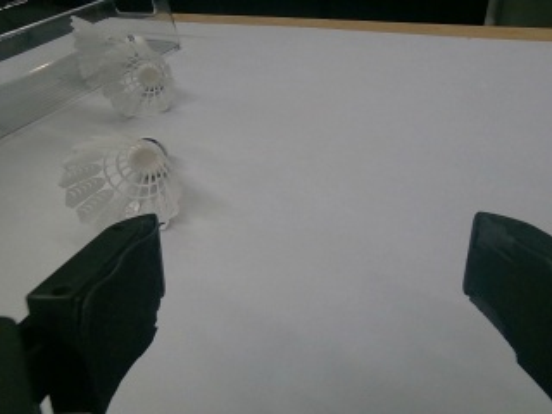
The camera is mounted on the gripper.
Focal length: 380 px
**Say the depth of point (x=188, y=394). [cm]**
14.7 cm.

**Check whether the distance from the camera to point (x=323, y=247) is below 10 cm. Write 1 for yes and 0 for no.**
0

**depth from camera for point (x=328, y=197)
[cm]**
22.2 cm.

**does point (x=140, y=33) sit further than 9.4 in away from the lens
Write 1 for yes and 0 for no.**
1

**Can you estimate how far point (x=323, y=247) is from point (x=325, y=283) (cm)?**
2.3 cm.

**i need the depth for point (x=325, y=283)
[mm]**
177 mm.

